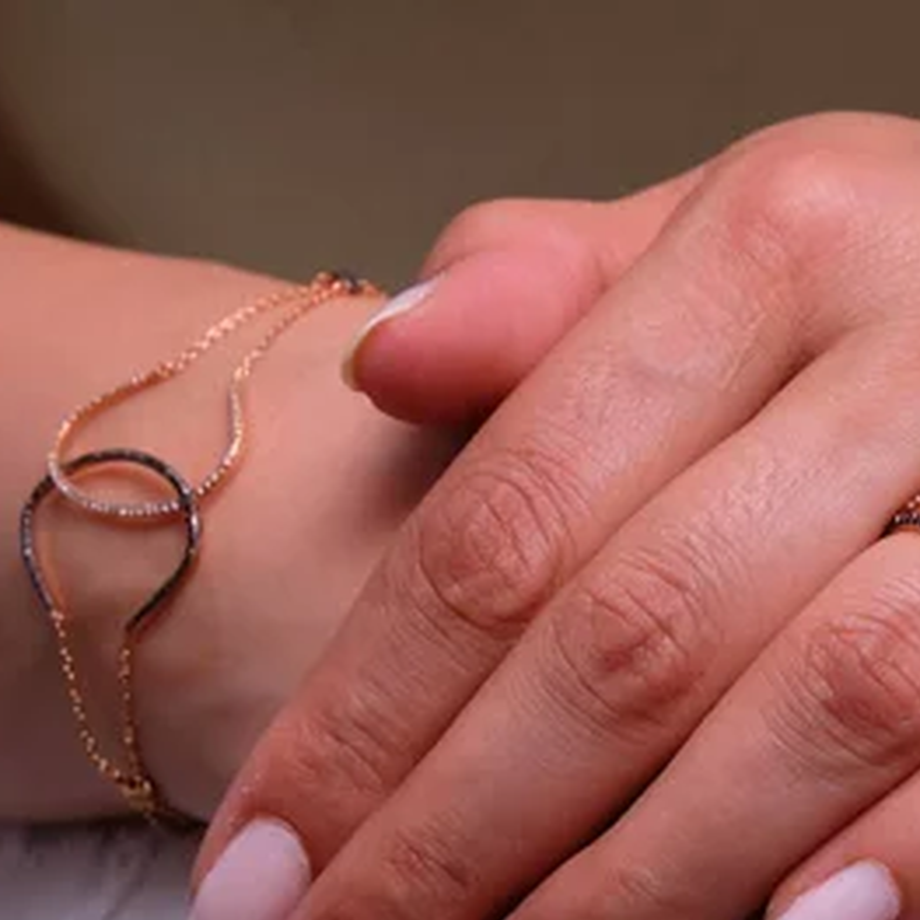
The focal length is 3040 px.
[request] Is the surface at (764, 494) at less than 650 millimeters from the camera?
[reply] Yes.
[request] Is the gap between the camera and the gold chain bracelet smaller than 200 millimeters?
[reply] No.
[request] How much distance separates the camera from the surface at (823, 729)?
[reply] The camera is 295 millimeters from the surface at (823, 729).
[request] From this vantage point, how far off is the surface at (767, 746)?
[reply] That's 295 millimeters.
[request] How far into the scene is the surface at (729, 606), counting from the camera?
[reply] It's 300 millimeters away.
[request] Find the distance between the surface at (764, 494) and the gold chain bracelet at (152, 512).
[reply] It's about 72 millimeters.
